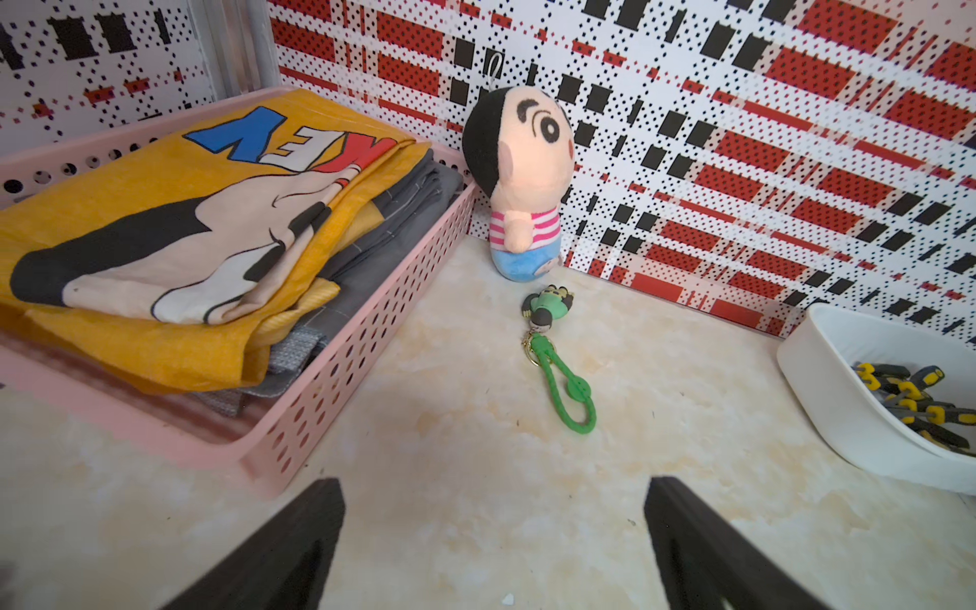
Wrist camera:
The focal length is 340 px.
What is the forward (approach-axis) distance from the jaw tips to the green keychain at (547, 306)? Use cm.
24.0
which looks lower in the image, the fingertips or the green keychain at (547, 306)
the fingertips
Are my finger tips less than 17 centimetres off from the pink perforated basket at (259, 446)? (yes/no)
yes
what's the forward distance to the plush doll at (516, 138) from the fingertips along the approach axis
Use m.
0.243
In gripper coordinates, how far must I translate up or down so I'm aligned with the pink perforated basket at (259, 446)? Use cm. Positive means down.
3.7
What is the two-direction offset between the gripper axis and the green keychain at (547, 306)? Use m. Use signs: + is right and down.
0.054, 0.071
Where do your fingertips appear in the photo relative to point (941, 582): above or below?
above
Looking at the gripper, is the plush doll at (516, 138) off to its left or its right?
right
